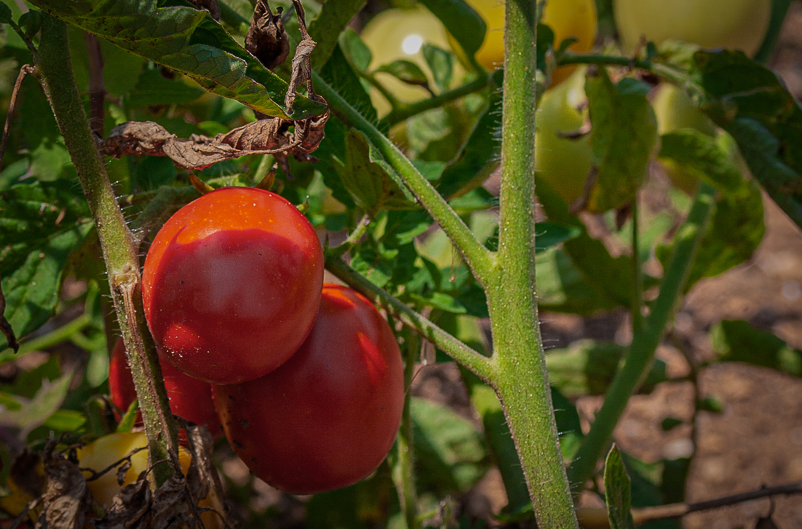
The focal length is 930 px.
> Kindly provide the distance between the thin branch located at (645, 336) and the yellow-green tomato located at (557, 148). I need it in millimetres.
107
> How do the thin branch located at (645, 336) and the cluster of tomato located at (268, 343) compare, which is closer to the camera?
cluster of tomato
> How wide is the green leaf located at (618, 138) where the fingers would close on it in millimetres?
28
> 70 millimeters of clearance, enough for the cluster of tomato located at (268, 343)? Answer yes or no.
No.
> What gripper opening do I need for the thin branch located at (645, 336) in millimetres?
12
